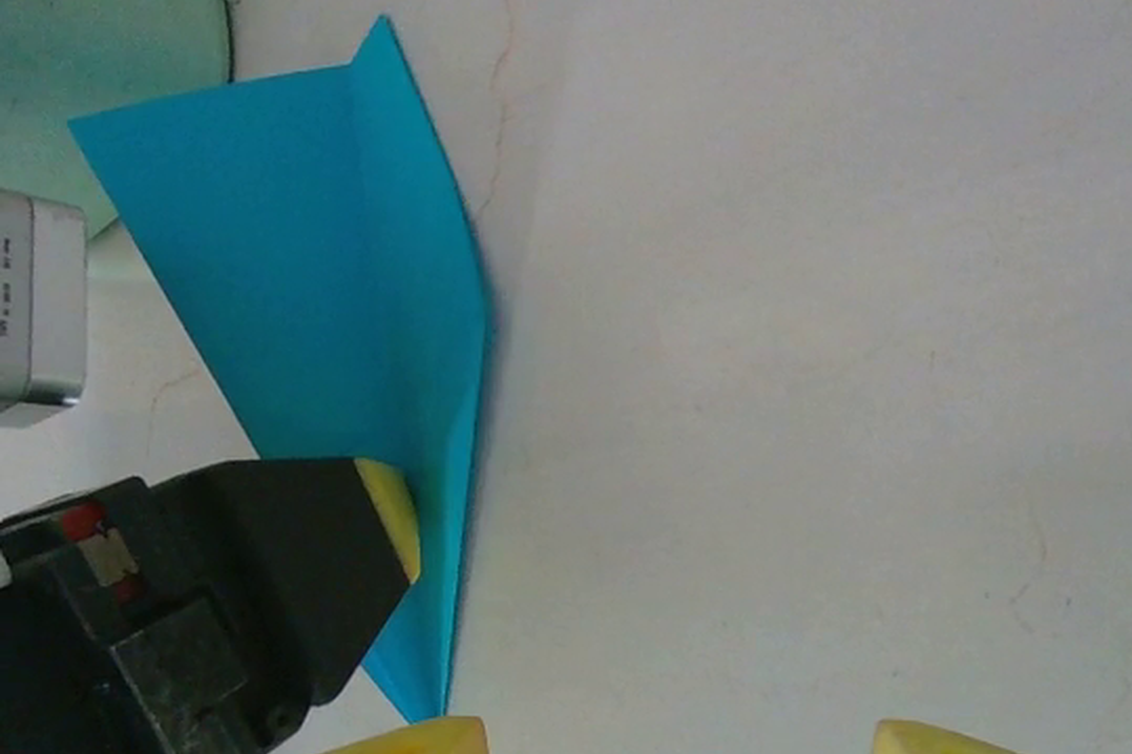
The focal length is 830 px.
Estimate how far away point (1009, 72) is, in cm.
13.9
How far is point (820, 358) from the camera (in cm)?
16.5
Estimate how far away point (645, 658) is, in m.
0.201
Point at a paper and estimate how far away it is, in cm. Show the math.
Position in the image: (286, 202)
Opposite edges: (241, 425), (485, 303)
Size in pixels = √((485 - 241)² + (425 - 303)²) = 273 px
Real size ≈ 7.2 cm
Depth = focal length × real size / size in pixels = 830 × 7.2 / 273 = 21.9 cm
